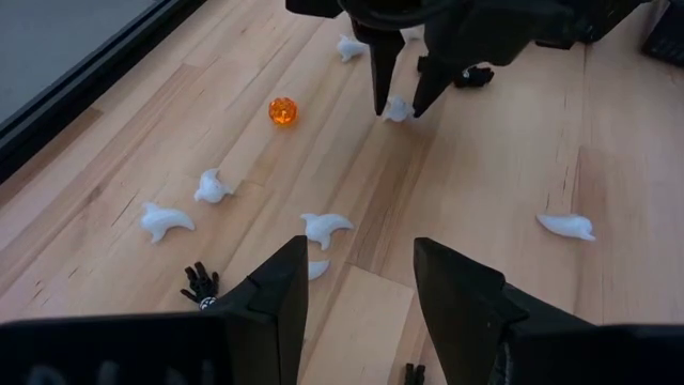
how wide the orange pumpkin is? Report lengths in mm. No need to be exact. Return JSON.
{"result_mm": 22}

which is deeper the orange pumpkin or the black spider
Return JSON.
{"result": "orange pumpkin"}

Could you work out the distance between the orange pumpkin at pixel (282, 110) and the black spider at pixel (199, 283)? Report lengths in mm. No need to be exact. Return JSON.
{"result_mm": 144}

